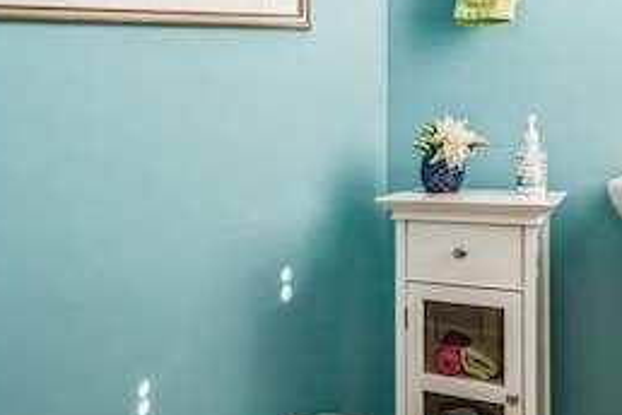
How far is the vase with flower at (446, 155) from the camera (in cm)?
162.3
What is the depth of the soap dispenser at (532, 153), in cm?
160.4
